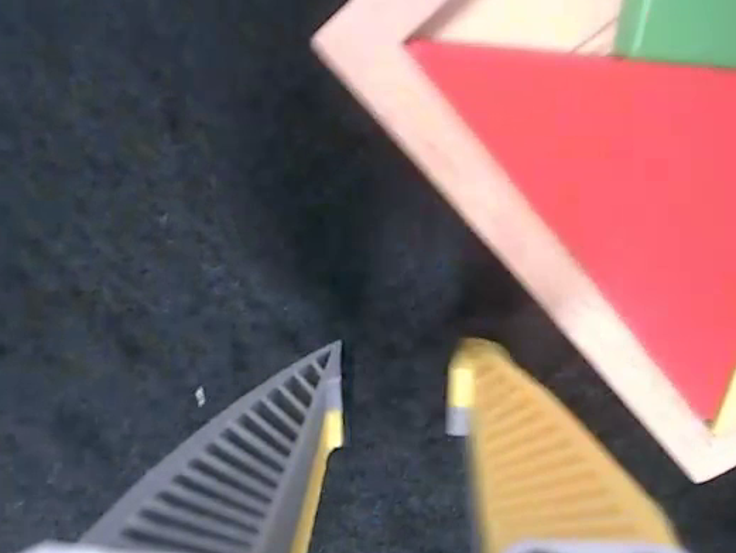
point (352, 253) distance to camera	12.0 centimeters.
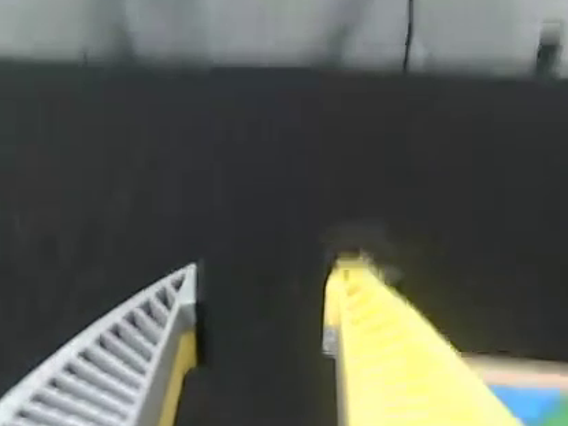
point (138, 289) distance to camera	26.5 centimeters.
